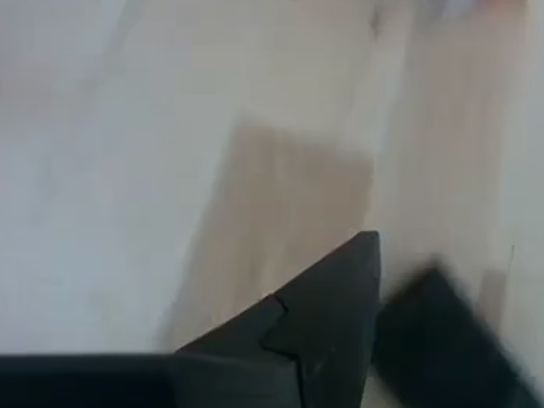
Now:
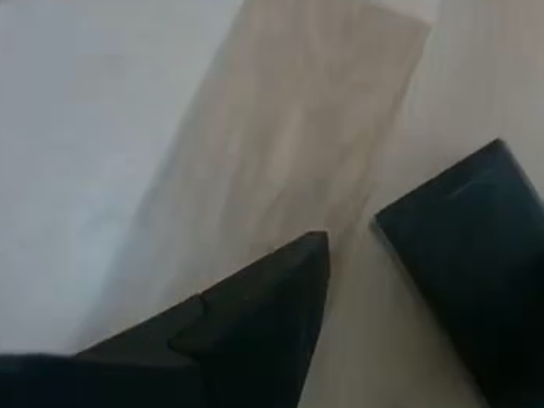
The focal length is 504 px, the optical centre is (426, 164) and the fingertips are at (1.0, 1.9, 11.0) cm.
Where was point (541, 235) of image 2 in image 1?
[474, 335]
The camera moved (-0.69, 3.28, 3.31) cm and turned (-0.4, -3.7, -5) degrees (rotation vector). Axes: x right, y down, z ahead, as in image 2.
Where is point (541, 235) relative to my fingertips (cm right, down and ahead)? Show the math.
Match in image 1: (474, 335)
Lens distortion: small
Corrected for the turn = (474, 335) rotated by (0.4, 3.7, 5) degrees = (492, 337)
Parallax in y = 337 − 235 = 102 px
Pixels from centre = 337 − 164 = 173 px
Depth = (focal length × move down − pixels from centre × move ahead) ÷ parallax = (504 × 3.28 − 173 × 3.31) ÷ 102 = (1653.12 − 572.63) ÷ 102 = 1080.49 ÷ 102 = 10.6 cm
Right of the camera = (x − centre x) × depth ÷ focal length = (541 − 426) × 10.6 ÷ 504 = 2.4 cm
Down from the camera = (y − centre y) × depth ÷ focal length = (235 − 164) × 10.6 ÷ 504 = 1.5 cm
From the fingertips = (right, down, depth) − fingertips = (2.4, 1.5, 10.6) − (1.0, 1.9, 11.0) = (1.4, -0.4, -0.4) cm
Between the fingers? yes
